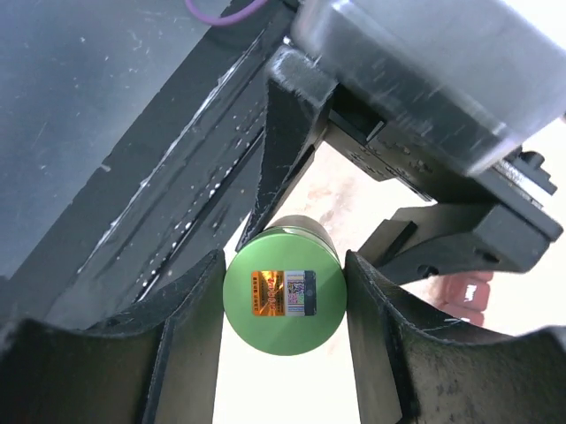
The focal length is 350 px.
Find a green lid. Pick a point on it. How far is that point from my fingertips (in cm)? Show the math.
Where the fingertips would meet: at (286, 259), depth ≈ 14.9 cm
Green lid: at (284, 282), depth ≈ 13.6 cm
Ahead = object depth - fingertip depth = 13.6 - 14.9 = -1.3 cm
Right of the fingertips ≈ -0.1 cm
Down from the fingertips ≈ 0.7 cm
Total distance = √(ahead² + right² + down²) = √((-1.3)² + (-0.1)² + 0.7²) = 1.5 cm
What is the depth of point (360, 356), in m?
0.118
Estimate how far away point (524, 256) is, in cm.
10.1
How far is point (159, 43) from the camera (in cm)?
36.4
